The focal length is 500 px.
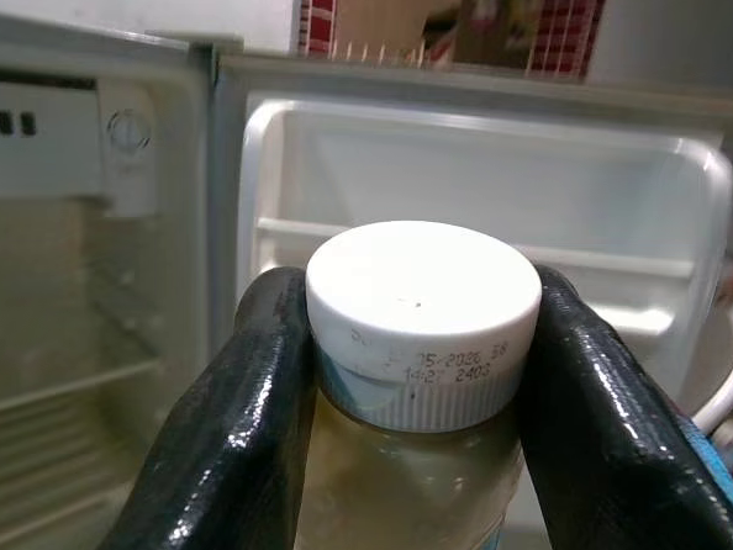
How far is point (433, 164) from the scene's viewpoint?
400 mm

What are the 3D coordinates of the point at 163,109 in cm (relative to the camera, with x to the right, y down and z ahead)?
(-19.2, -15.7, 46.7)

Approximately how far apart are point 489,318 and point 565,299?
19 mm

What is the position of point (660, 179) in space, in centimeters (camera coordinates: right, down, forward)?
(22.4, -7.3, 37.2)

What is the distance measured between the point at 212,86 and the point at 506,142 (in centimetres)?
25.7

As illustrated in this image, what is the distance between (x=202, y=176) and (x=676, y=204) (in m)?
0.396

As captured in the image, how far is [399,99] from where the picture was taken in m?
0.396

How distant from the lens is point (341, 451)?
0.264 feet

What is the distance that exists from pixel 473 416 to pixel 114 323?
2.122 ft

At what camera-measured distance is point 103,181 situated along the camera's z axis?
1.534ft

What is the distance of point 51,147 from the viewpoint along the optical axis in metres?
0.433

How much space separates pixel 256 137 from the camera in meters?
0.352

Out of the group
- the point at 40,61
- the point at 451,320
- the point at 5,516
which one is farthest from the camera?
the point at 5,516

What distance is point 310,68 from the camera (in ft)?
1.298

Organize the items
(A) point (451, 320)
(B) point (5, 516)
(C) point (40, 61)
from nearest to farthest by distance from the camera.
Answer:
(A) point (451, 320) < (C) point (40, 61) < (B) point (5, 516)

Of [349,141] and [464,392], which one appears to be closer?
[464,392]

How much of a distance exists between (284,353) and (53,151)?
18.37 inches

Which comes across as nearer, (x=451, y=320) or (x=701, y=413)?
(x=451, y=320)

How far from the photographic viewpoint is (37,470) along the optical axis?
58.6cm

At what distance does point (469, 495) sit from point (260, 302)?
4.6 centimetres

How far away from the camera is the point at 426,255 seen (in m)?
0.085

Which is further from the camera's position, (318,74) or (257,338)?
(318,74)

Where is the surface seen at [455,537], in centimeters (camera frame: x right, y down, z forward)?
(1.5, 4.5, 8.4)
